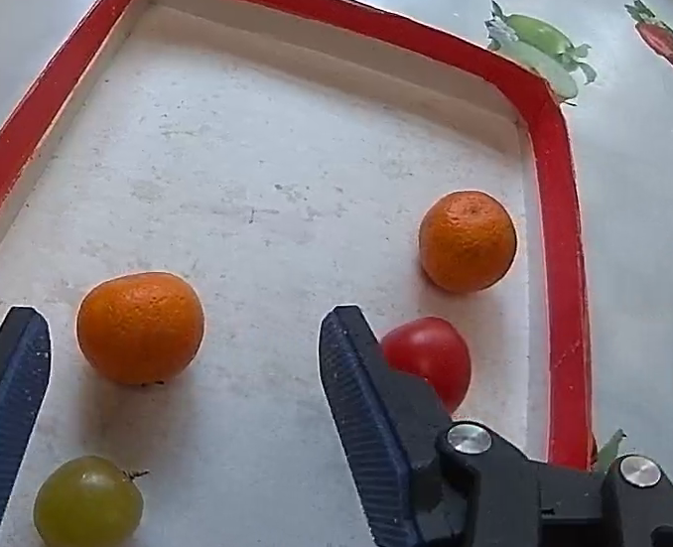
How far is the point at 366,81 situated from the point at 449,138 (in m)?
0.05

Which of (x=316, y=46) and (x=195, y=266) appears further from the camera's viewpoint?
(x=316, y=46)

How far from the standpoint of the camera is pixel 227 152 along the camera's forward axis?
0.23 meters

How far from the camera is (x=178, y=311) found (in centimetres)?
16.1

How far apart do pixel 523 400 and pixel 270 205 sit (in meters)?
0.12

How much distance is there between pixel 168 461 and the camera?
0.17m

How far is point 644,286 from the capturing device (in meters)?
0.27

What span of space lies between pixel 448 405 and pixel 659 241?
7.09 inches

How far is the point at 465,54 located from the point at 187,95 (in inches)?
5.17

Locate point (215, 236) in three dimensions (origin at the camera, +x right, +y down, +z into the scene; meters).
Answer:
(-0.042, -0.013, 0.209)

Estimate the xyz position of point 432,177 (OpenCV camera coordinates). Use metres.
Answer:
(0.041, -0.039, 0.256)

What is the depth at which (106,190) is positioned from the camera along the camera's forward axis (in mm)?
204

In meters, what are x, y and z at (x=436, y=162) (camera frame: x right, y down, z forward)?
(0.044, -0.046, 0.262)

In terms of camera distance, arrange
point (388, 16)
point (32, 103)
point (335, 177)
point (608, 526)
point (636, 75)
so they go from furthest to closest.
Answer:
point (636, 75)
point (388, 16)
point (335, 177)
point (32, 103)
point (608, 526)

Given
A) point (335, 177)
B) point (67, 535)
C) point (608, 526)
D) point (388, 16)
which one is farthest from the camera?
point (388, 16)

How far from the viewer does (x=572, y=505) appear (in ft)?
0.27

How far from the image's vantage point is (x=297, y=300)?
207mm

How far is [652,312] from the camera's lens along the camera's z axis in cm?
26.4

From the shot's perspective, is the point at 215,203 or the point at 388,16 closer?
the point at 215,203

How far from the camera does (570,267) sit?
225 mm

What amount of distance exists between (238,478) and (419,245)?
4.03 inches

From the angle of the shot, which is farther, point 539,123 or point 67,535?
point 539,123
